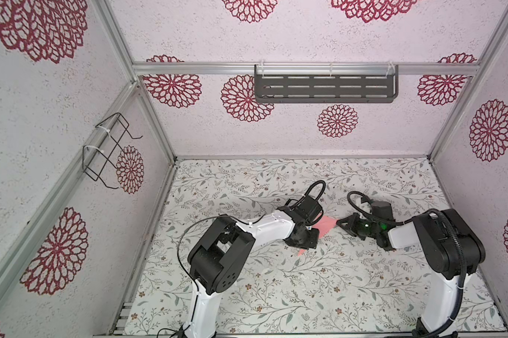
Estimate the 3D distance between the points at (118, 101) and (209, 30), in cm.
37.1
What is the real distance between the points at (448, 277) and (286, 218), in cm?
36.7
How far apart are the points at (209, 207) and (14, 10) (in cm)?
72.1
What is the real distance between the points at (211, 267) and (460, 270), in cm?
50.4
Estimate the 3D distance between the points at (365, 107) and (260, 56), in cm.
45.6
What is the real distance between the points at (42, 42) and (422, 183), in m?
1.272
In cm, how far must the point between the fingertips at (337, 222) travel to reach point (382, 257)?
19.4
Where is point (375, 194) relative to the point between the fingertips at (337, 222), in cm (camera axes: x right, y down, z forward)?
16.9, -10.2, 9.4
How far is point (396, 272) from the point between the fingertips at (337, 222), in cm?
25.4
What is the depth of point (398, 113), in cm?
111.8
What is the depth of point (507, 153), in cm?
88.0
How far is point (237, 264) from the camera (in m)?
0.529
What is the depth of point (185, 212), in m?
1.057
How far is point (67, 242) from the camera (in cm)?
70.1
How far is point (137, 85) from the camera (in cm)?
96.4
